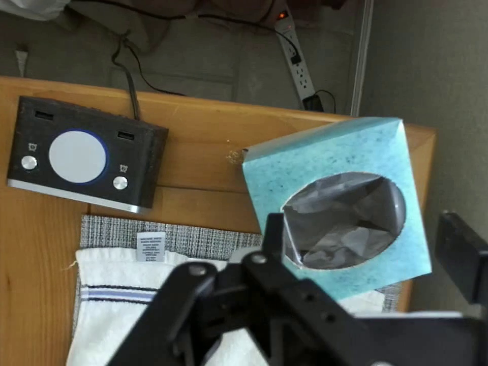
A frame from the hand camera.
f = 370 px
Prompt: gripper aperture needed for the black alarm clock? Reply in plain English.
Response: The black alarm clock: about 6.8 cm.

Prompt: How far into the scene is the black alarm clock, counting from the camera? Reply in plain English.
Response: 27.1 cm from the camera.

